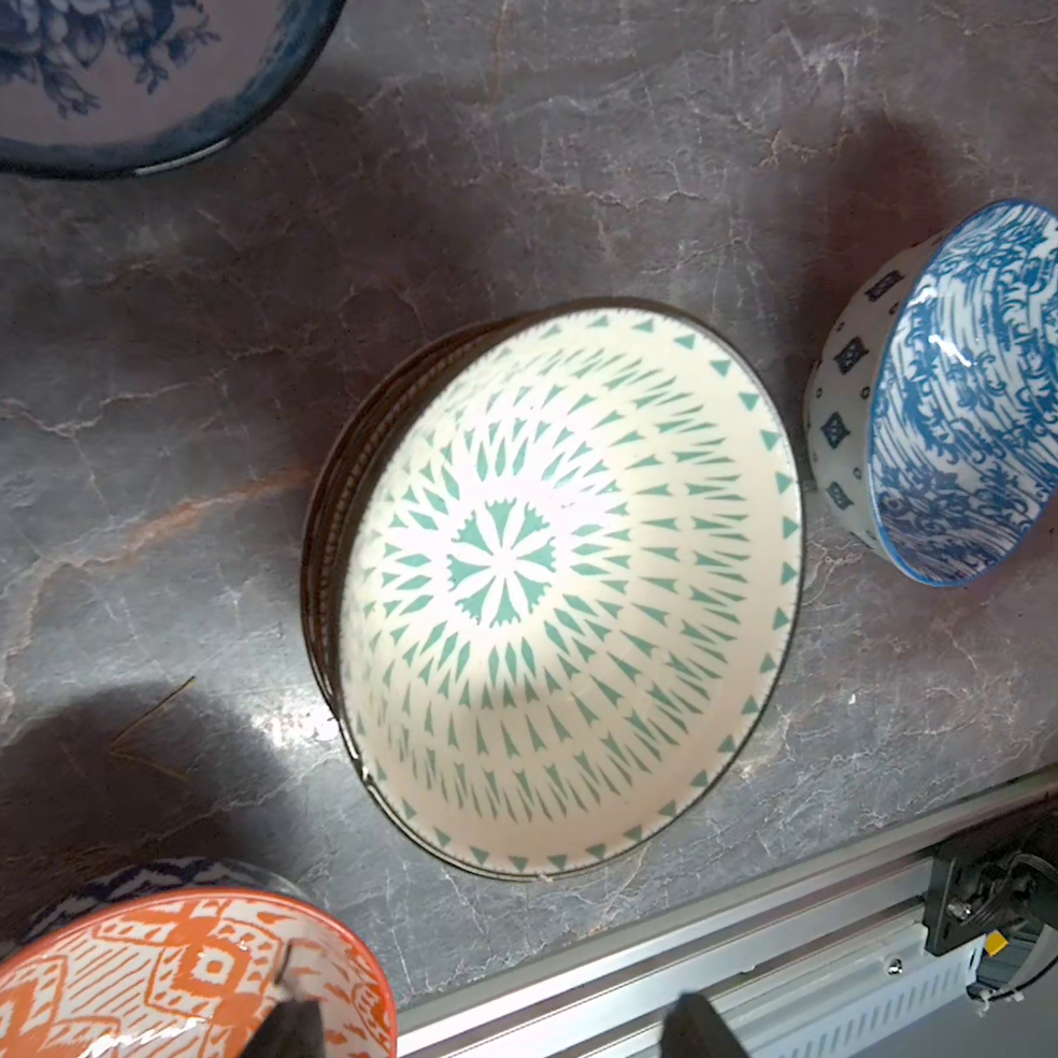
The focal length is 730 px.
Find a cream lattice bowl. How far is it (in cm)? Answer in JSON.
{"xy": [573, 553], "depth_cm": 20.3}
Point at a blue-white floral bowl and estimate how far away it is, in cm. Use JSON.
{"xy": [945, 387], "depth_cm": 29.4}
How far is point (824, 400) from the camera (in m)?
0.24
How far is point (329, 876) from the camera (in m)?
0.25
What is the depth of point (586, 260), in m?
0.23
